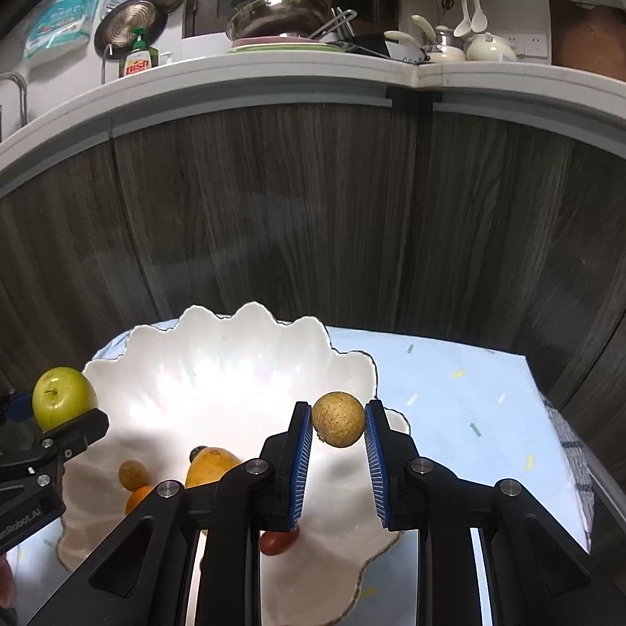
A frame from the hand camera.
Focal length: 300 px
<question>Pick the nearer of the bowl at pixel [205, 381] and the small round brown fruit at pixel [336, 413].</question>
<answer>Should be the small round brown fruit.</answer>
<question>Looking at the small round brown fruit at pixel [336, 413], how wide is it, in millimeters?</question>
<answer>It's about 20 millimeters across.</answer>
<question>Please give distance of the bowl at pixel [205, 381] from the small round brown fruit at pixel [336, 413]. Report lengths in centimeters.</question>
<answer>Looks like 20.3 centimeters.</answer>
